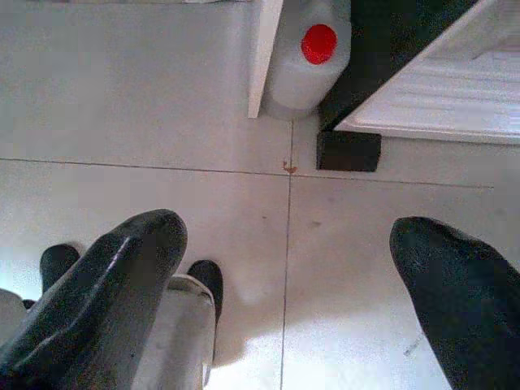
Question: width of the red cap?
Answer: 4.3 centimeters.

Question: What's the depth of the red cap in this frame?
Answer: 41.3 centimeters.

